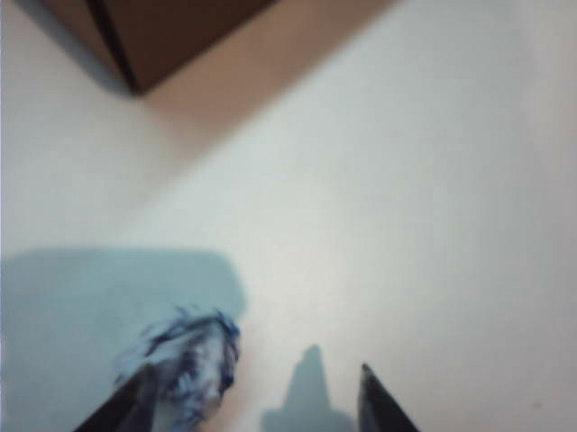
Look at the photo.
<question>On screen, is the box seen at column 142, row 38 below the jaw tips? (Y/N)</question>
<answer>N.</answer>
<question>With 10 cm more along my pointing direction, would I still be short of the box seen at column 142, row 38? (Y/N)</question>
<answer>N.</answer>
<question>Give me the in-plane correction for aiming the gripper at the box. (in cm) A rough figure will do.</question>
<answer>Left by 4 cm / up by 7 cm.</answer>
